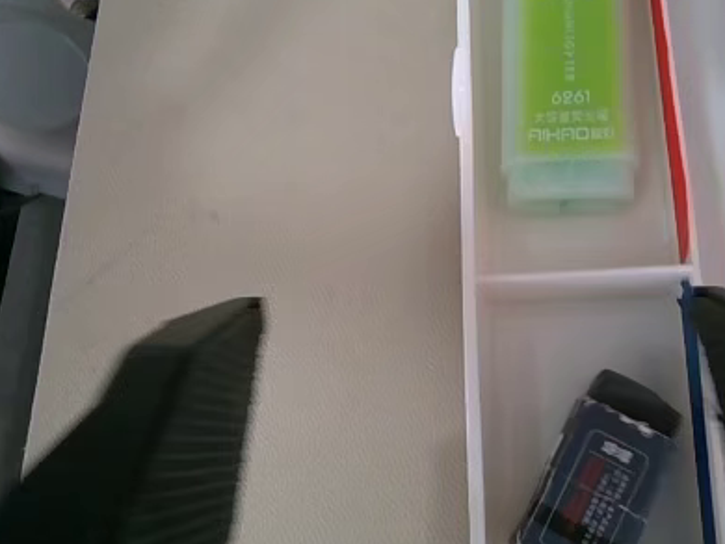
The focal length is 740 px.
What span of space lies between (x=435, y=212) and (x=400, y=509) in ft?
0.204

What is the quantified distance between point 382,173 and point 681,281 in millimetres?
68

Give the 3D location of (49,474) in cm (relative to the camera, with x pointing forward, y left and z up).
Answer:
(6.7, 2.7, -1.8)

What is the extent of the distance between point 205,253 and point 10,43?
219 millimetres

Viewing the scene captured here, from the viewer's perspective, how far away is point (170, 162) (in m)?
0.179

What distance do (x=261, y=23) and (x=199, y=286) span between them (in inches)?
2.64

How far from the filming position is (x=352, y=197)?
6.51 inches

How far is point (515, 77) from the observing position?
145 millimetres

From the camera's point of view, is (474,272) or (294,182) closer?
(474,272)

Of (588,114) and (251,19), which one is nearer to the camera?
(588,114)

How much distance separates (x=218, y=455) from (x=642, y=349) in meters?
0.086

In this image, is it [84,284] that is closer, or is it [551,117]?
[551,117]

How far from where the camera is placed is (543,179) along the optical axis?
140mm

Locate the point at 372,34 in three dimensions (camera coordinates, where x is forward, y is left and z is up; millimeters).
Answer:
(173, -3, 57)

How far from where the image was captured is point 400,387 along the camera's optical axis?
15.3 cm

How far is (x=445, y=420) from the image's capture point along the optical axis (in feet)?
0.487

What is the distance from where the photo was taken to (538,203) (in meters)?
0.144

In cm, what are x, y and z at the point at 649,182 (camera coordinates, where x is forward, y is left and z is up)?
(14.4, -5.8, 1.8)

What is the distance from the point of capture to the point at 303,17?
7.05 inches

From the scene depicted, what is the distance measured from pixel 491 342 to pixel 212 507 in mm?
77

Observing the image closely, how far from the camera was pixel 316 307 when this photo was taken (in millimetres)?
161
